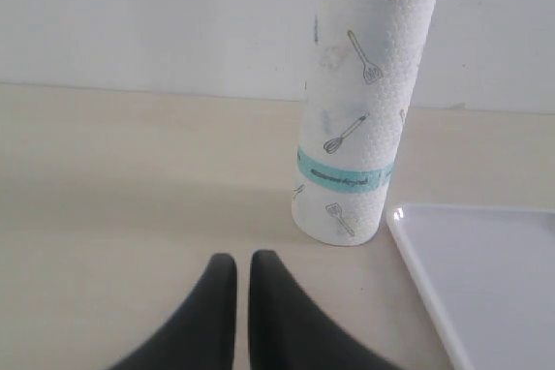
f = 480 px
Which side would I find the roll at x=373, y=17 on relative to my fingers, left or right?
Right, I think.
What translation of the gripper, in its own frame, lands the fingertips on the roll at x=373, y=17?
Go 8.3 centimeters right, 6.2 centimeters up and 22.9 centimeters forward.
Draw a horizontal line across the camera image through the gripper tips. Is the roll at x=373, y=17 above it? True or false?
True.
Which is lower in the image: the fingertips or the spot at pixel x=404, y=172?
In the image, the fingertips appear lower than the spot at pixel x=404, y=172.
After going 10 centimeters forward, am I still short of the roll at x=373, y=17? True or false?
True
